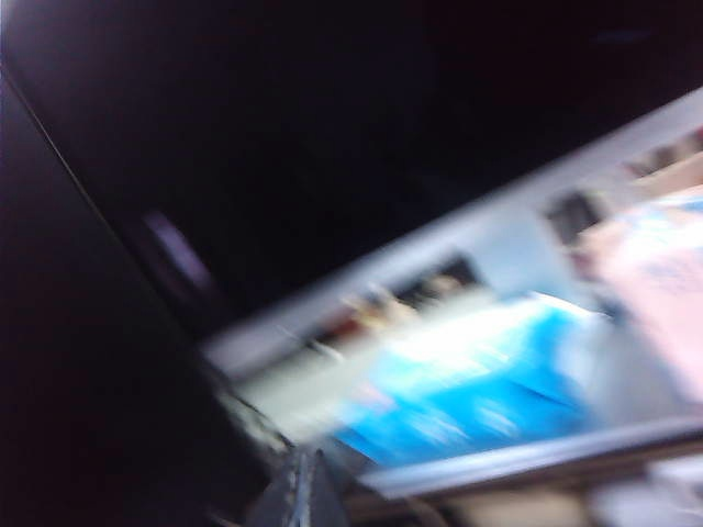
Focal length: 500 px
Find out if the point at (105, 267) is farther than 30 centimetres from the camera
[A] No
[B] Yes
[B]
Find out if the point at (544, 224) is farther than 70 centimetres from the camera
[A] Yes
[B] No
[B]
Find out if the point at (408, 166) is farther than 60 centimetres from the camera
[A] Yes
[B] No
[B]
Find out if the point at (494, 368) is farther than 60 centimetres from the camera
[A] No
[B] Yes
[A]
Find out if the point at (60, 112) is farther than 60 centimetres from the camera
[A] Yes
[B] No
[B]
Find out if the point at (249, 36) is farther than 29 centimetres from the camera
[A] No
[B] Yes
[B]
